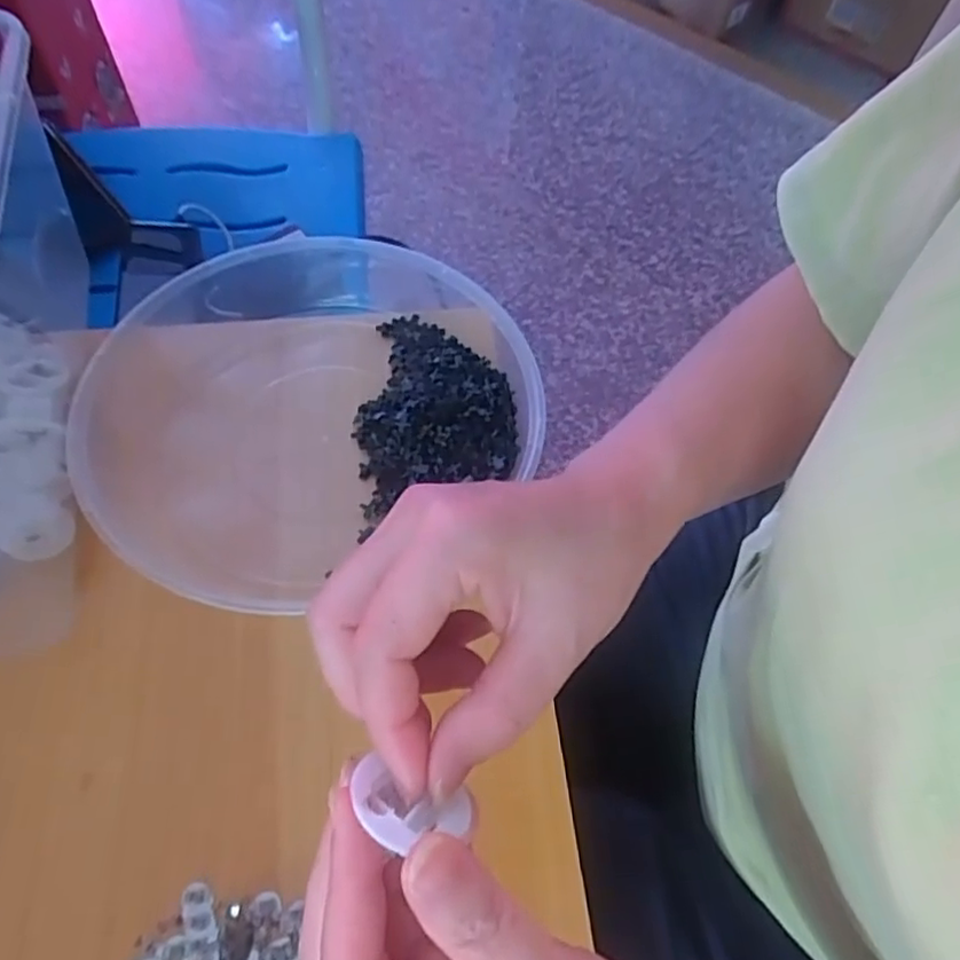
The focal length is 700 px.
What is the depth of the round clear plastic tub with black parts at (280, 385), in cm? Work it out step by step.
Edge pixels: (65, 433), (545, 433)
True size ~ 26.2 cm
Size in the image = 545 - 65 = 480 px
Depth = focal length * true size / size in the image = 700 * 26.2 / 480 = 38.2 cm
